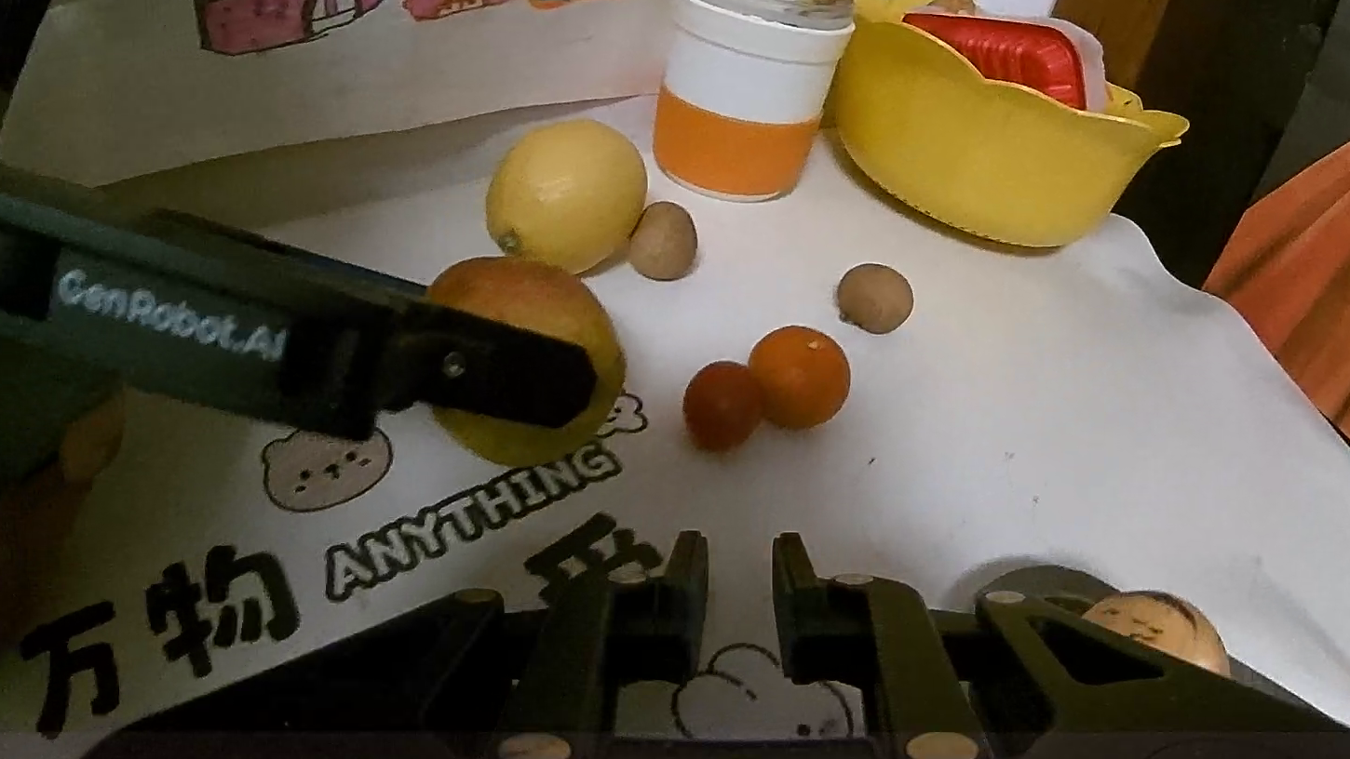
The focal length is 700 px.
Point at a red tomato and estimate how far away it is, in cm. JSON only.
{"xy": [723, 406], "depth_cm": 19.4}
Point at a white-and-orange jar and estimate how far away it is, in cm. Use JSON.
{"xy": [747, 106], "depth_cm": 28.9}
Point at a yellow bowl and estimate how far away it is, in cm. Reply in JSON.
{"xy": [975, 162], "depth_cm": 30.2}
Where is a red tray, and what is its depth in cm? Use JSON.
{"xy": [1003, 55], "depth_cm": 30.2}
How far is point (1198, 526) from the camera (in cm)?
22.8
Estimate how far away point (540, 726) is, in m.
0.059
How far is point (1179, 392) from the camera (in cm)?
29.7
